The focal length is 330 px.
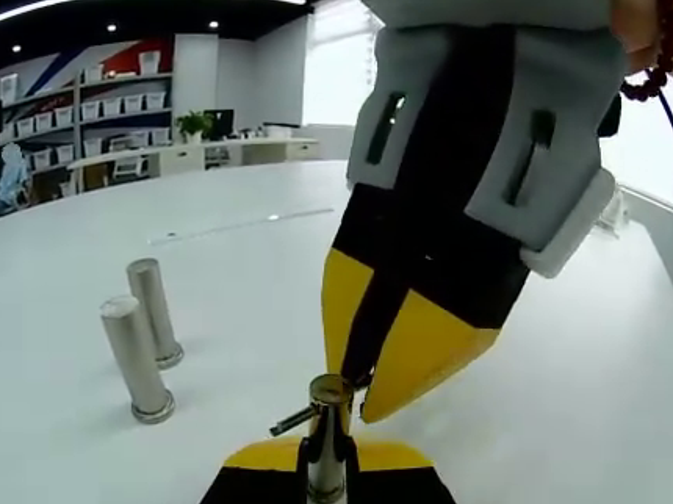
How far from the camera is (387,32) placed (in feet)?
0.321

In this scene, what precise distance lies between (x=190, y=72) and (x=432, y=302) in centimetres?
555.0

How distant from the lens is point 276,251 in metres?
0.357

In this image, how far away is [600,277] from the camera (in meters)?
0.377

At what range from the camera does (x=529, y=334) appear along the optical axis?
233 mm

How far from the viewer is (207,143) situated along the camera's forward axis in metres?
2.873

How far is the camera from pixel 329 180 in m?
0.803

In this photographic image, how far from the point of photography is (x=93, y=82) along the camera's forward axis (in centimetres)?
332.5

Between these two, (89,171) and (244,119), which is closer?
(89,171)

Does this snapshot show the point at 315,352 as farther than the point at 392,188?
Yes

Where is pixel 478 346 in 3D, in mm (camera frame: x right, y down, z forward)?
(35, 22, 73)

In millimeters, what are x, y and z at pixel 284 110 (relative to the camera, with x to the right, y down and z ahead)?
(-723, -2054, 4421)

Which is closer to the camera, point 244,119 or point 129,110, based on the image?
point 129,110

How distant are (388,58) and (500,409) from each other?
18.2 cm

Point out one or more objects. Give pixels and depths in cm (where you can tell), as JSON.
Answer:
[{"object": "thin cotter pin", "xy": [291, 418]}, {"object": "short metal pin", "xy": [327, 439], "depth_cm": 9.5}]

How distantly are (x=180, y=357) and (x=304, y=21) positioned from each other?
15.828ft

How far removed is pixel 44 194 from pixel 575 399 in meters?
5.459

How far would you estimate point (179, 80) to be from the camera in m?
4.195
